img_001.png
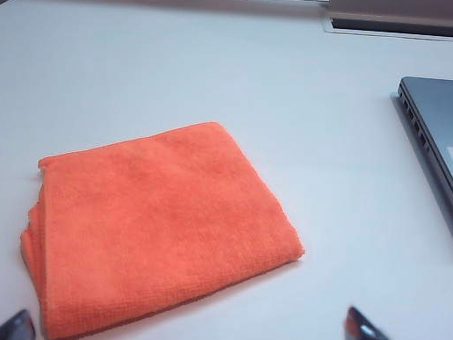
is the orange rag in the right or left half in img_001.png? left
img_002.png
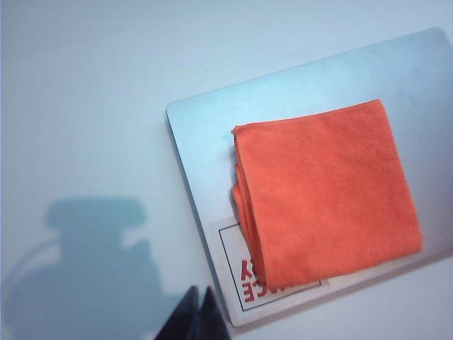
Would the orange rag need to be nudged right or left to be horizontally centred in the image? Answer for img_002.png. left
